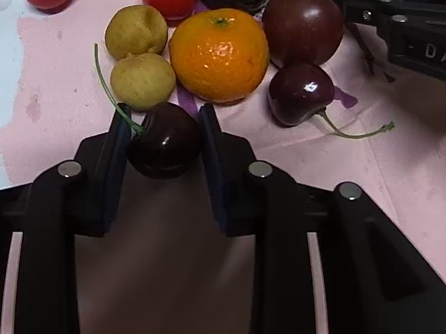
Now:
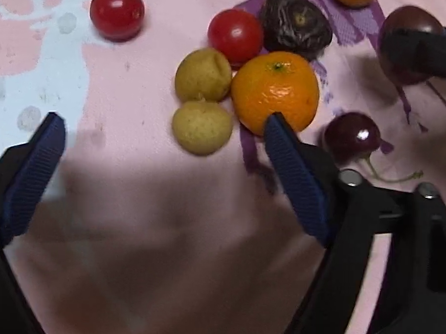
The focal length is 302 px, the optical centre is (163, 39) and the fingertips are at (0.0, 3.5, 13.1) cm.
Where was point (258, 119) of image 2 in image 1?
[197, 79]
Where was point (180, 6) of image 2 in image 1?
out of view
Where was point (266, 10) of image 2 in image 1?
out of view
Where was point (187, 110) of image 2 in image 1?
[114, 70]
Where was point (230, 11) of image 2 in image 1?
out of view
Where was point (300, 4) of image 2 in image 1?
out of view
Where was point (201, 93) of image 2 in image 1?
[133, 50]
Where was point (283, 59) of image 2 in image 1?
[223, 15]
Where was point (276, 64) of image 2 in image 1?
[215, 20]
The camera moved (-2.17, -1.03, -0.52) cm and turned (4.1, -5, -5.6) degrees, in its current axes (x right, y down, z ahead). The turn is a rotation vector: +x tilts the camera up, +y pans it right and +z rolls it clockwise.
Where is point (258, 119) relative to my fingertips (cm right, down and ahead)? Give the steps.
In image 1: (197, 79)
Lens distortion: too large to triangulate
Estimated depth ≈ 12.1 cm
Right of the camera ≈ 4.1 cm
Down from the camera ≈ 3.4 cm
Offset = (right, down, depth) - fingertips = (4.1, 3.4, 12.1) - (0.0, 3.5, 13.1) = (4.1, -0.1, -1.0) cm
Would closing now pinch that exact spot? maybe
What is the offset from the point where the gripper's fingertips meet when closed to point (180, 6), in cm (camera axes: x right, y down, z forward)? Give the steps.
In image 1: out of view, so can't triangulate
Estimated depth ≈ 19.0 cm
Right of the camera = (x - centre x) · depth / focal length = (180 - 163) · 19.0 / 302 = 1.1 cm
Down from the camera = (y - centre y) · depth / focal length = (6 - 39) · 19.0 / 302 = -2.1 cm
Offset = (right, down, depth) - fingertips = (1.1, -2.1, 19.0) - (0.0, 3.5, 13.1) = (1.1, -5.6, 5.9) cm
Would closing now pinch that exact spot? no
